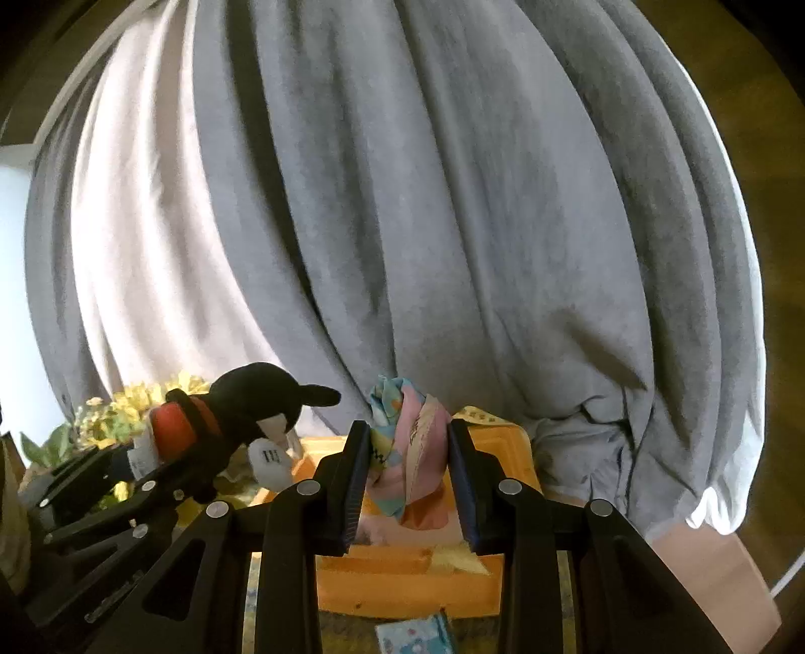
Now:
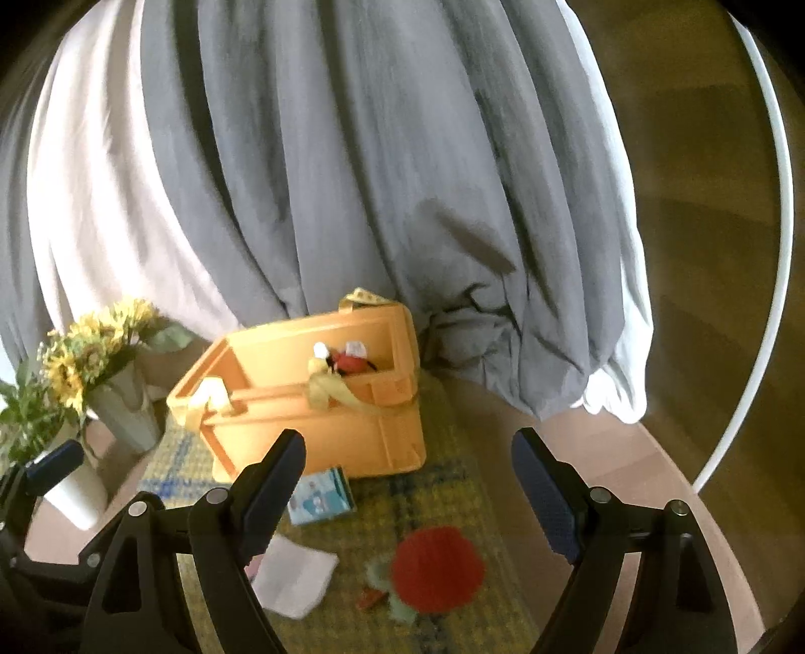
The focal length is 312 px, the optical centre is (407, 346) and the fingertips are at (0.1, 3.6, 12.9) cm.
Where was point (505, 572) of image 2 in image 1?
out of view
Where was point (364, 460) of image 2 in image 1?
[469, 600]
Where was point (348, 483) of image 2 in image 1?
[451, 626]
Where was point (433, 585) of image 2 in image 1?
out of view
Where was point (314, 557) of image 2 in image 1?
out of view
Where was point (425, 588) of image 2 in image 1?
out of view
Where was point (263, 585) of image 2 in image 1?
out of view
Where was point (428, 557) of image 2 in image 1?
out of view
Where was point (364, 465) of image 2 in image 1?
[469, 605]
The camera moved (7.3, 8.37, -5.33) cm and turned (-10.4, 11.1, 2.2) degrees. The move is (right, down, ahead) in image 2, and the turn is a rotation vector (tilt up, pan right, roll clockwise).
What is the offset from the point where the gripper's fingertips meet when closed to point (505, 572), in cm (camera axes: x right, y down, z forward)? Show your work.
Same point in image 1: out of view, so can't triangulate
Estimated depth ≈ 21.7 cm
Right of the camera ≈ 8.9 cm
Down from the camera ≈ 20.6 cm
From the fingertips = (right, down, depth) - fingertips = (8.9, 20.6, 21.7) - (0.1, 3.6, 12.9) = (8.8, 17.0, 8.8) cm
Would closing now pinch that exact spot? no
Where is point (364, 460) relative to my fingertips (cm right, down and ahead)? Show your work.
Same point in image 1: (469, 600)
Lens distortion: too large to triangulate
Estimated depth ≈ 34.4 cm
Right of the camera ≈ -5.1 cm
Down from the camera ≈ 13.3 cm
From the fingertips = (right, down, depth) - fingertips = (-5.1, 13.3, 34.4) - (0.1, 3.6, 12.9) = (-5.2, 9.7, 21.5) cm
Would closing now pinch that exact spot? no
